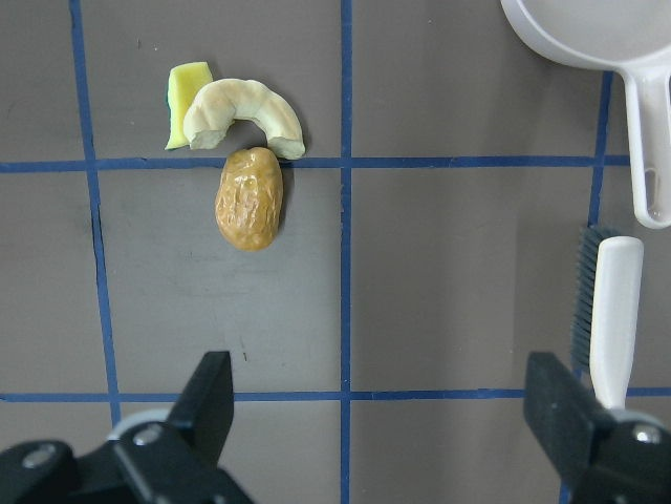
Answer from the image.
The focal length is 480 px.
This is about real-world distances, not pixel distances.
Distance (the point at 541,323, the point at 356,55)	31 centimetres.
the point at 645,462/the point at 88,51 farther from lens	The point at 88,51.
the point at 356,55 camera depth	45 centimetres.
